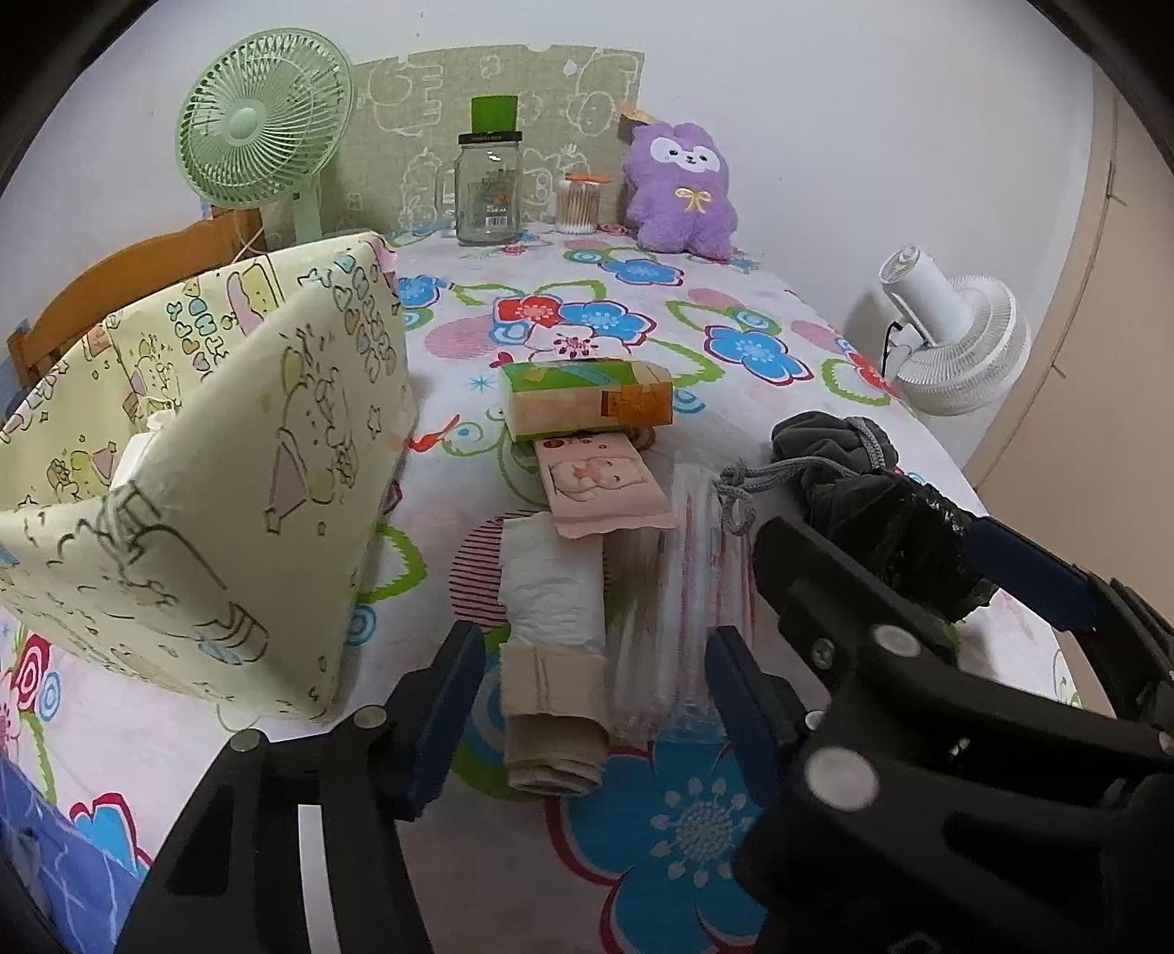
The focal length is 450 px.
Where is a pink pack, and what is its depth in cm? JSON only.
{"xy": [601, 488], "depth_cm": 15.9}
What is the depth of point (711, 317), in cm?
33.0
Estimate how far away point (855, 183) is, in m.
0.494
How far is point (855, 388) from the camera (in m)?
0.282
